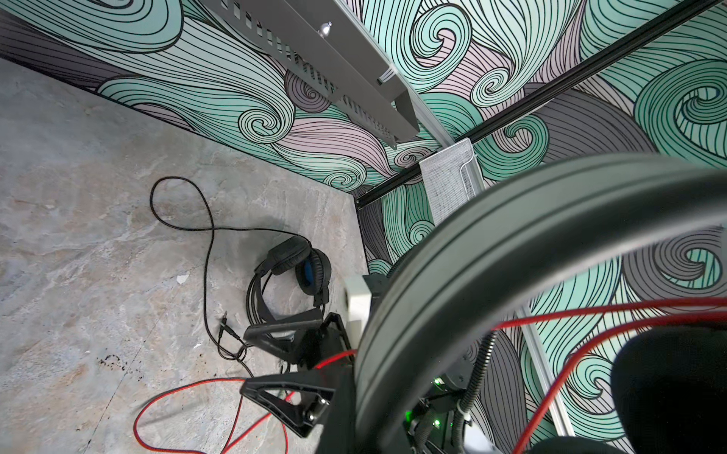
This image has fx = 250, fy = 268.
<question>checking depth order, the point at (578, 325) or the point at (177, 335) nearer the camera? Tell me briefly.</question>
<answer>Going with the point at (177, 335).</answer>
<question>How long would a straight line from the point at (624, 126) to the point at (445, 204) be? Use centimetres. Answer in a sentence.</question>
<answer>It comes to 41.2cm.</answer>
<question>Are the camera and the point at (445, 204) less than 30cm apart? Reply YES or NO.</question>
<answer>NO</answer>
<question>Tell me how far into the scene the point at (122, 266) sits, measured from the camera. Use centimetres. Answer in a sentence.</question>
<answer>The camera is 40.0cm from the point at (122, 266).</answer>
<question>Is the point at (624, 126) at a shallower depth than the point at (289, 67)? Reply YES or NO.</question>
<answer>NO</answer>
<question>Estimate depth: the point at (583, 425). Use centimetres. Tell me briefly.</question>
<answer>55.6cm or so.</answer>
